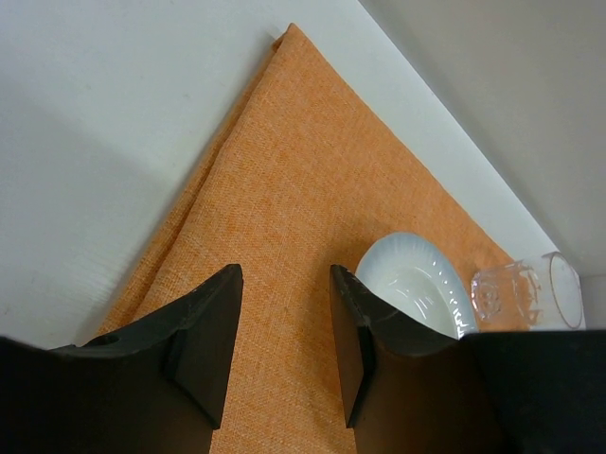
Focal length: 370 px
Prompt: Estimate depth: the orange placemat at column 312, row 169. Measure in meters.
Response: 0.30

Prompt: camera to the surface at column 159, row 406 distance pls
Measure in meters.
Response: 0.06

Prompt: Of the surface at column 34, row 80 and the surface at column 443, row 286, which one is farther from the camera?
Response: surface at column 443, row 286

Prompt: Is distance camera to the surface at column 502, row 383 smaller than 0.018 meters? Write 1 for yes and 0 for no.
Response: 0

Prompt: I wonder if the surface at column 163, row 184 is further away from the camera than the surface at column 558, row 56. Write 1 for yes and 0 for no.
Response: 0

